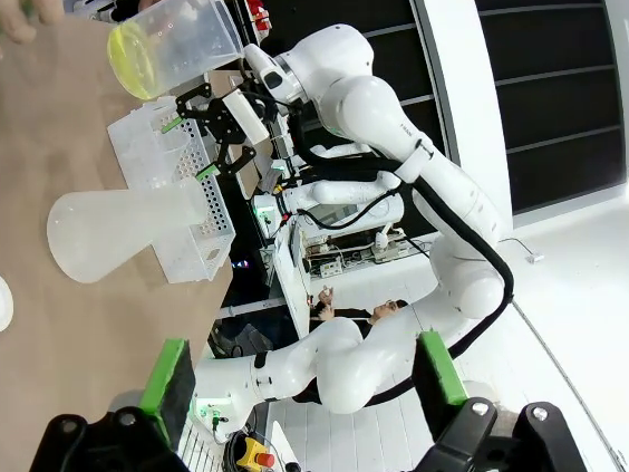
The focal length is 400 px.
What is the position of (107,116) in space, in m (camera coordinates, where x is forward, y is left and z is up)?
(0.530, 0.307, 0.179)

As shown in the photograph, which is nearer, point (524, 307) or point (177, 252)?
point (177, 252)

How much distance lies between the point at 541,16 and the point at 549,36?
0.26m

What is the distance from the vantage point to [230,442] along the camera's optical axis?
2.945 ft

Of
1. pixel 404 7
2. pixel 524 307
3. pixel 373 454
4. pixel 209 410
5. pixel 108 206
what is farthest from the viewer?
pixel 404 7

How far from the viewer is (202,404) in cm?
81.8

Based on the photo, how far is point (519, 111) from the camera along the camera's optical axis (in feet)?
13.66

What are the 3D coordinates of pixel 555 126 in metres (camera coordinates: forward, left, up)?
(4.251, -2.993, 1.342)

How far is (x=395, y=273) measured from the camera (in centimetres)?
472.0

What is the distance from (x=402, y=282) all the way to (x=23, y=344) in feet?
14.60

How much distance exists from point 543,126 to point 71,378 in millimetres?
5165

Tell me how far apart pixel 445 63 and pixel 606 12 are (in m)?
2.59

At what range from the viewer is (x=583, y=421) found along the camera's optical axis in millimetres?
2157

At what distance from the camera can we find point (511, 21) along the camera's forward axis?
146.91 inches

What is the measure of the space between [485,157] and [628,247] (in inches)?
79.62

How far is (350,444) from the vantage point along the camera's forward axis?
274.6cm

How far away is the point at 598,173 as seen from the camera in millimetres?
4539

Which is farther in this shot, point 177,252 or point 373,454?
point 373,454

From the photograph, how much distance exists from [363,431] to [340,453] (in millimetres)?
251

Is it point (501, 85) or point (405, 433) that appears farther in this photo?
point (501, 85)

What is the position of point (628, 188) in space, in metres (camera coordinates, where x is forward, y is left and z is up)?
(4.563, -4.557, 0.687)

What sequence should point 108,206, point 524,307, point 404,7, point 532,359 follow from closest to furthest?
point 108,206, point 532,359, point 524,307, point 404,7

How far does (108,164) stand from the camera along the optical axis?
1.681 feet
